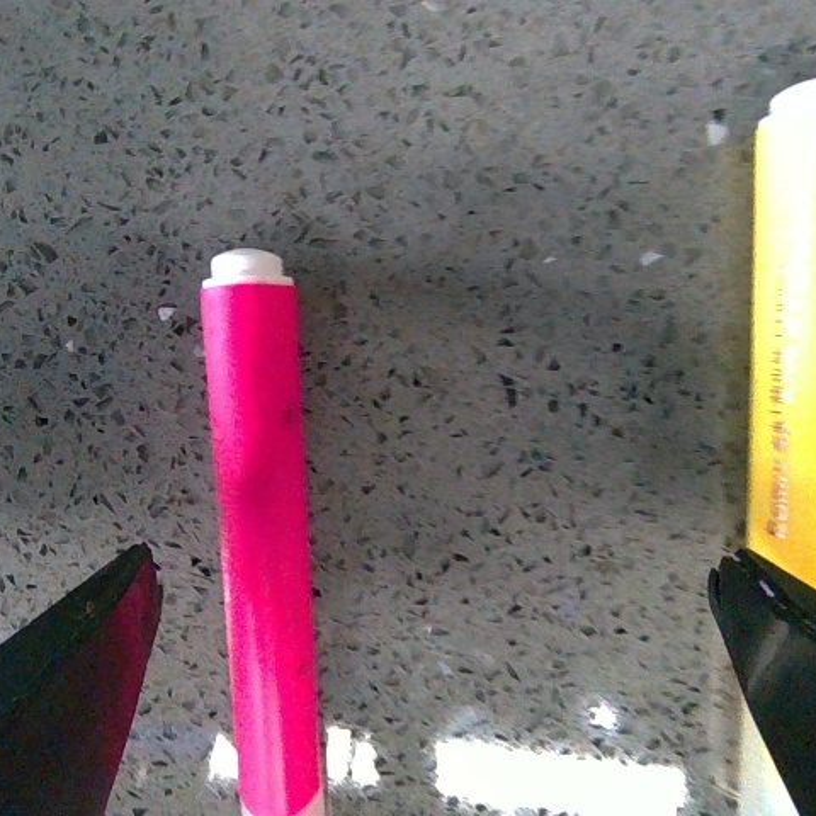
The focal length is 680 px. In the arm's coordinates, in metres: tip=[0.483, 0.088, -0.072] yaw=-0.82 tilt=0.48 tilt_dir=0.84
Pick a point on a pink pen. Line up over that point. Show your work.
Pink pen: pixel (249, 296)
Going straight down, the gripper lands at: (416, 532)
Offset right in the image: about -0.028 m
Offset up in the image: about 0.041 m
Image right, in the arm's axes = (cos(yaw), sin(yaw)) = (cos(-0.82), sin(-0.82)) = (0.682, -0.731)
Image up, in the arm's axes = (-sin(yaw), cos(yaw)) = (0.731, 0.682)
Move = offset right * image right + offset up * image up = -0.028 * (0.682, -0.731) + 0.041 * (0.731, 0.682) = (0.011, 0.048) m
Goal = tip + move = (0.483, 0.088) + (0.011, 0.048) = (0.494, 0.136) m
Distance to move = sqrt(0.011^2 + 0.048^2) = 0.049 m
Lined up already (within 0.02 m)? 0.049 >= 0.02, so no
